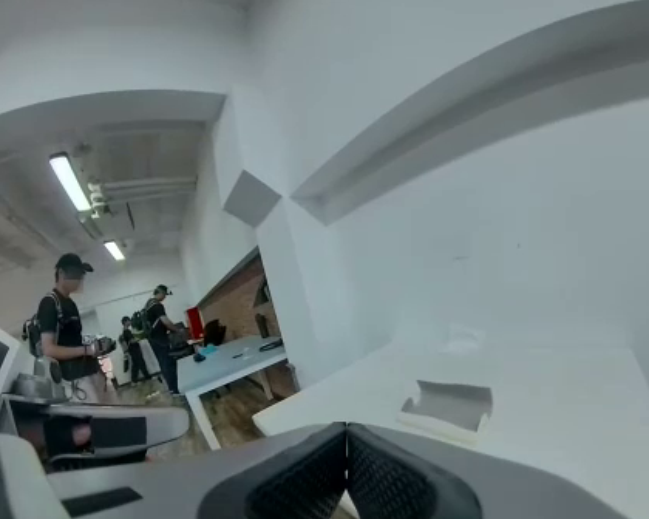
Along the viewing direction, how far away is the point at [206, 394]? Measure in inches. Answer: roughly 110.5 inches
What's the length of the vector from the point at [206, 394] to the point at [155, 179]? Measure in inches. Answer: roughly 113.7 inches
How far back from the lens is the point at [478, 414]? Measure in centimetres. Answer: roughly 28.6 centimetres
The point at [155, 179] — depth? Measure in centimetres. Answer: roughly 261.3 centimetres
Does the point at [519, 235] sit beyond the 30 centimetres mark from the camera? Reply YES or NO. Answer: YES
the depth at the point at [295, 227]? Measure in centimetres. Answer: roughly 104.1 centimetres
